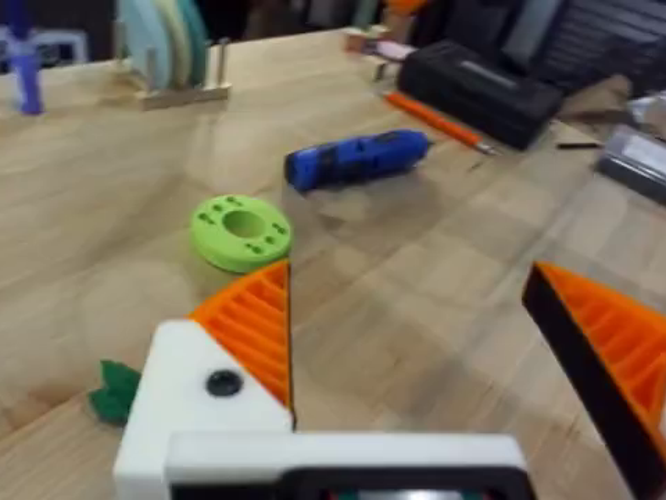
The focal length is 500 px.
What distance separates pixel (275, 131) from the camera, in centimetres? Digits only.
62.2

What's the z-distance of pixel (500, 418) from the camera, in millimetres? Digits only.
393

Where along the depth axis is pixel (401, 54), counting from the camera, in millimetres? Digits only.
957

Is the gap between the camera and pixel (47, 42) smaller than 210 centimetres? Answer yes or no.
Yes.

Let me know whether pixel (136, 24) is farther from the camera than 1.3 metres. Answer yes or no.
No.

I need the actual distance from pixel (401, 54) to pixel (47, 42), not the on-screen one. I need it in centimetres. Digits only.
101.6

